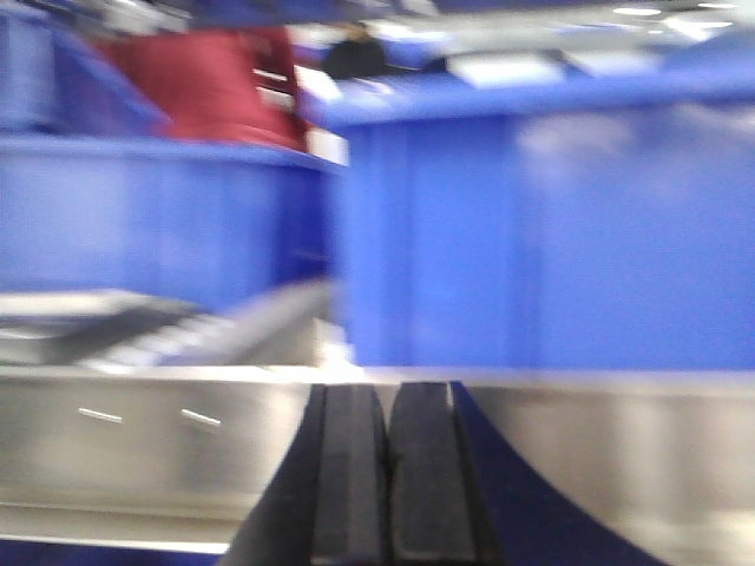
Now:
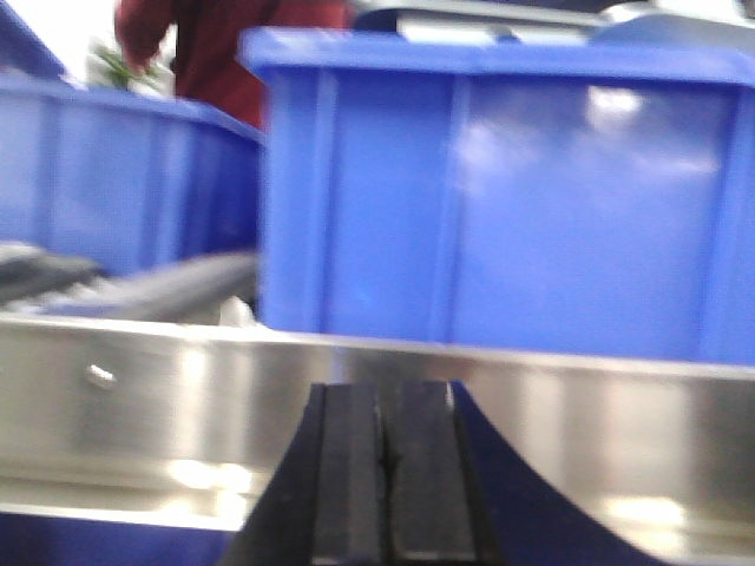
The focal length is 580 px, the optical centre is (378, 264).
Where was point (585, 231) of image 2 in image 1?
[665, 252]
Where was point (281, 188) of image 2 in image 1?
[361, 232]
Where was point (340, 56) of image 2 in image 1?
[407, 110]
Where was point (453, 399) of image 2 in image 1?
on the gripper
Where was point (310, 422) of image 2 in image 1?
on the gripper
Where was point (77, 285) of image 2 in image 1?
[185, 324]
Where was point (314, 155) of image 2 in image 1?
[389, 199]
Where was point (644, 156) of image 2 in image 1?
[722, 172]
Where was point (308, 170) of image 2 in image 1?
[384, 214]
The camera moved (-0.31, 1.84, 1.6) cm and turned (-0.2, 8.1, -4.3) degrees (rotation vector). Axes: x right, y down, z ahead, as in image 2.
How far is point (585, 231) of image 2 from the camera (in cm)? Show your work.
Same point in image 1: (665, 252)
Lens distortion: small
With the camera's turn undone = (665, 252) rotated by (0.2, -8.1, 4.3) degrees = (569, 268)
Parallax in y = 268 − 231 = 37 px
Pixels from centre = 268 − 264 = 4 px
Depth = (focal length × move down − pixels from centre × move ahead) / parallax = (580 × 1.84 − 4 × 1.6) / 37 = (1067.2 − 6.4) / 37 = 1060.8 / 37 = 28.7 cm
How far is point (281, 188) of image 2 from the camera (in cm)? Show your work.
Same point in image 1: (361, 232)
Lens distortion: small
With the camera's turn undone = (361, 232) rotated by (0.2, -8.1, 4.3) degrees = (281, 225)
Parallax in y = 225 − 188 = 37 px
Pixels from centre = 225 − 264 = -39 px
Depth = (focal length × move down − pixels from centre × move ahead) / parallax = (580 × 1.84 − (-39) × 1.6) / 37 = (1067.2 − (-62.4)) / 37 = 1129.6 / 37 = 30.5 cm
